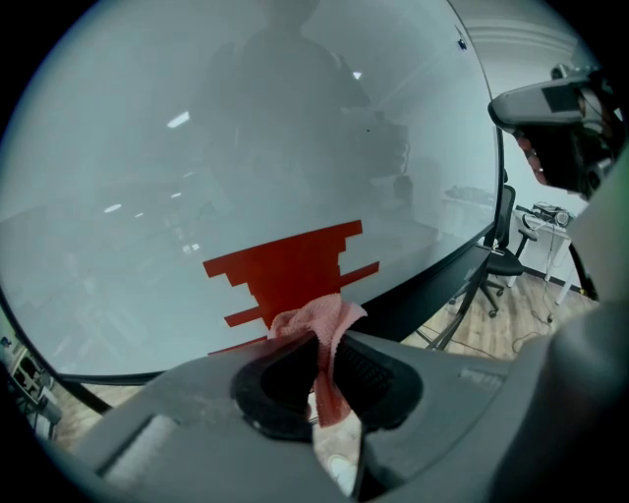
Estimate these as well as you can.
- The point at 249,296 and the point at 269,151: which of them is farther from the lens?
- Checking the point at 249,296 against the point at 269,151, the farther from the camera turns out to be the point at 249,296.
- How far off is the pink-red cloth @ 316,319 from whoever took this picture, in mm?
- The distance from the camera to the pink-red cloth @ 316,319 is 103 millimeters.
- Could you figure out which of the point at 289,128 and the point at 298,315 is farther away?
- Looking at the point at 289,128 and the point at 298,315, the one further back is the point at 298,315.
- Compute the depth of the point at 323,324 in camera coordinates. (Unit: mm)
- Looking through the camera, the point at 323,324 is about 98 millimeters away.
- Guess how far the point at 288,172 is from the lens. (Unit: mm)
- From the look of it, the point at 288,172 is 79 millimeters from the camera.
- What depth would a depth sensor at the camera report for the point at 298,160, in mm?
- The z-distance from the camera to the point at 298,160 is 79 millimeters.
